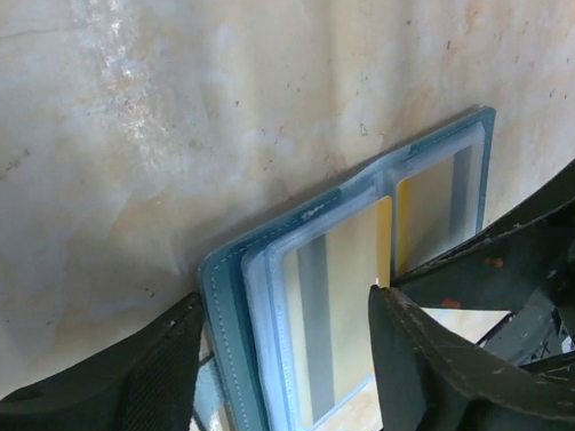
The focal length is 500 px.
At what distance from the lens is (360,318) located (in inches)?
7.90

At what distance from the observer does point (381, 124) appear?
18.3 centimetres

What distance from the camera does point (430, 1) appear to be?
17.9cm

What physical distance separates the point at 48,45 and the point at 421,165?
136mm

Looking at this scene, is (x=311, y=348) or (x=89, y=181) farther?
(x=311, y=348)

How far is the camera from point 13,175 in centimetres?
10.7

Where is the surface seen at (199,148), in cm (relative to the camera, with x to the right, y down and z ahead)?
(-2.4, -1.8, 13.5)

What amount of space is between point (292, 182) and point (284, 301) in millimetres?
39

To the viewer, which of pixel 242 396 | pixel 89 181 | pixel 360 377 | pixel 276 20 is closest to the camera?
pixel 89 181

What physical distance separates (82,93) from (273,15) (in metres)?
0.06

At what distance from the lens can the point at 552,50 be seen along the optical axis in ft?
0.84

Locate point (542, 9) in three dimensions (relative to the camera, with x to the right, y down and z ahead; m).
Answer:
(0.121, -0.098, 0.236)

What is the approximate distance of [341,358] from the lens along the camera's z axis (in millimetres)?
200

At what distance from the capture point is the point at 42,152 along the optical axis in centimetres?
10.9

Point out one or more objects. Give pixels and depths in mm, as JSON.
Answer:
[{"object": "holder", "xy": [232, 304], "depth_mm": 151}]

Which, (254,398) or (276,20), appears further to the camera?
(254,398)

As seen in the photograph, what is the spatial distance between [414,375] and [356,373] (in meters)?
0.12

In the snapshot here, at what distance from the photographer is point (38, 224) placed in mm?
113
